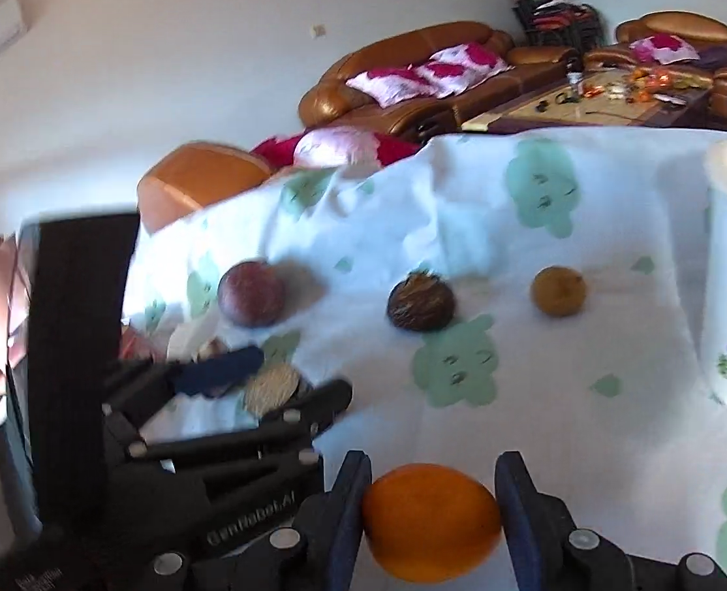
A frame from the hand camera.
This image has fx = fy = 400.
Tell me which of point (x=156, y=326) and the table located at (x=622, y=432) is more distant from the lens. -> Point (x=156, y=326), by depth.
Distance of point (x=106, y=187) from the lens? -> Its depth is about 197.4 centimetres.
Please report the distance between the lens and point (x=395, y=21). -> Roughly 266.0 centimetres.
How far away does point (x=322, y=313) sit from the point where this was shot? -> The depth is 27.3 centimetres.
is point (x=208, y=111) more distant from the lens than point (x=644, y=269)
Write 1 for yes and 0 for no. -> 1
